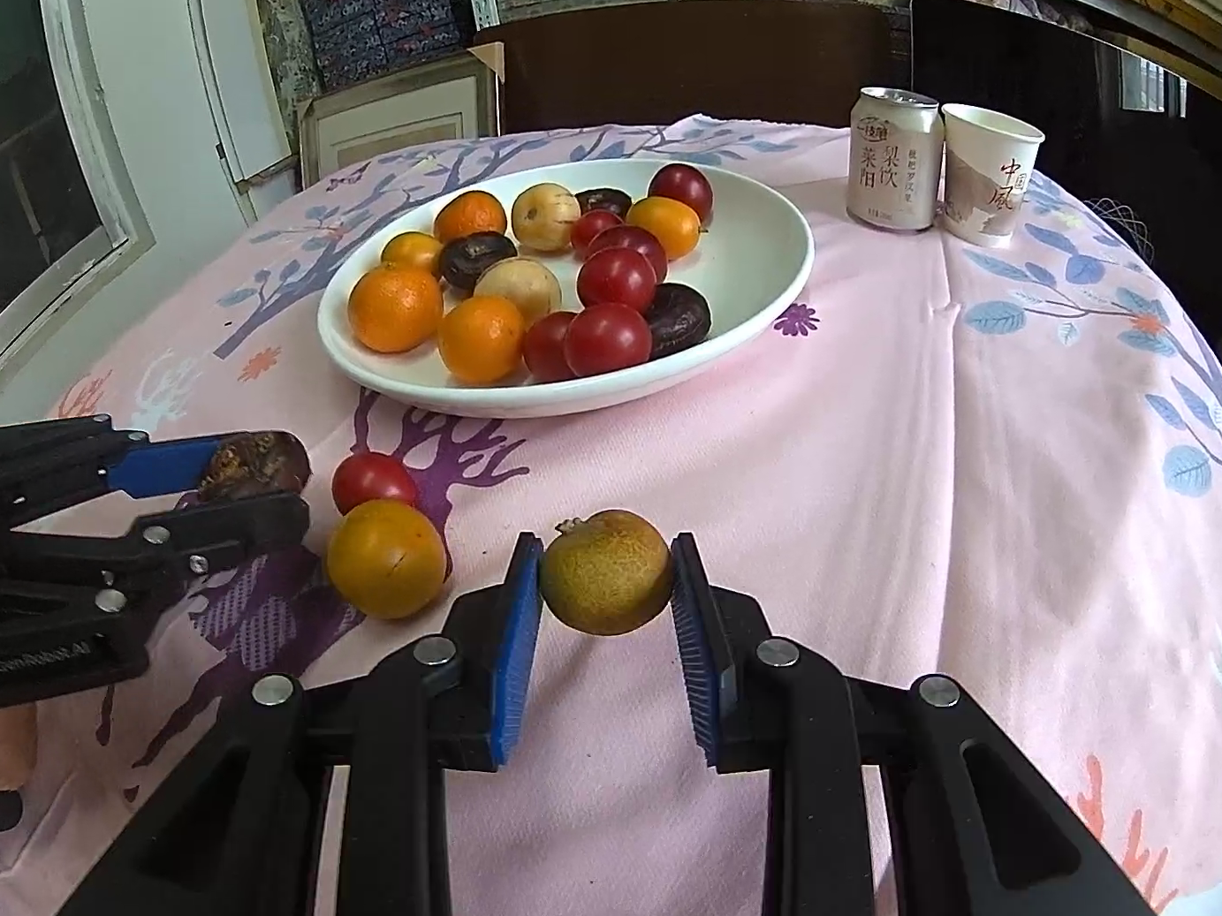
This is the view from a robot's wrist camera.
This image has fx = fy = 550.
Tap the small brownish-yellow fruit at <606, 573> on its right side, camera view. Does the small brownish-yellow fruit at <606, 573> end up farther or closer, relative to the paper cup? farther
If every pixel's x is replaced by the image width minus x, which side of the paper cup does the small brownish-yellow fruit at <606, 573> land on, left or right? right
